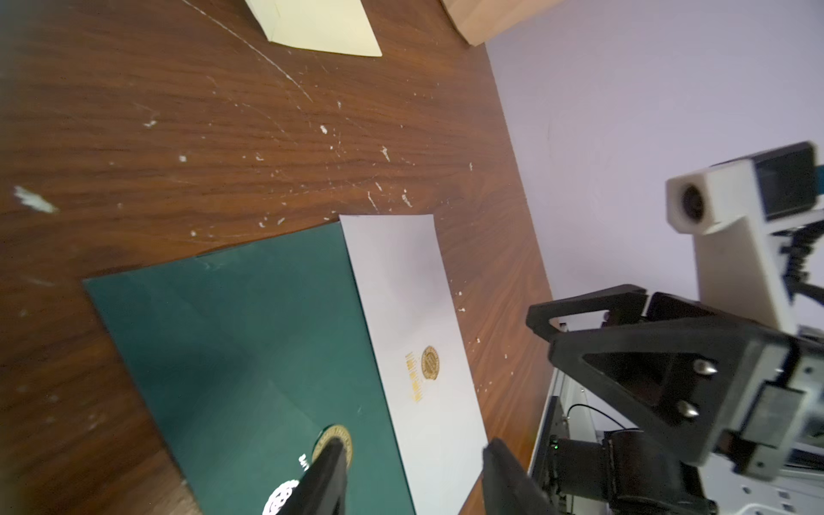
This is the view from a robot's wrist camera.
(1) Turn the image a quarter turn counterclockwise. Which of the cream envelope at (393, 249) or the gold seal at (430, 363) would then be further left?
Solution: The cream envelope
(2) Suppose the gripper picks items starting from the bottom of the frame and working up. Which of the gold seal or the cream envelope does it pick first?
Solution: The gold seal
